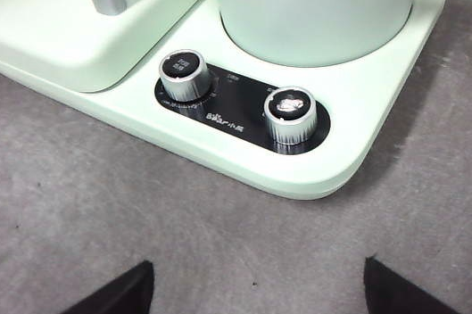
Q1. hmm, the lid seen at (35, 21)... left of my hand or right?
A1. The answer is left.

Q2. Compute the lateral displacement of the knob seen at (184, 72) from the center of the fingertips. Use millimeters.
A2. 52 mm to the left, more or less.

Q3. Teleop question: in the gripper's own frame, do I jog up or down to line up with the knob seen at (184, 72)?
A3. The gripper should go up.

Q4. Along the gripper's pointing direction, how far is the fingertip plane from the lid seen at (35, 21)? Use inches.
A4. About 9 in, forward only.

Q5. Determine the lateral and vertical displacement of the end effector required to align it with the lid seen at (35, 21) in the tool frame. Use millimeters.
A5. The gripper should go 169 mm to the left and 71 mm up.

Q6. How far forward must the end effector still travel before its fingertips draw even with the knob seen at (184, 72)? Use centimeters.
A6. 18 cm in the pointing direction.

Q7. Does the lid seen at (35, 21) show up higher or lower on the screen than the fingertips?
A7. In the shot, the lid seen at (35, 21) appears higher than the fingertips.

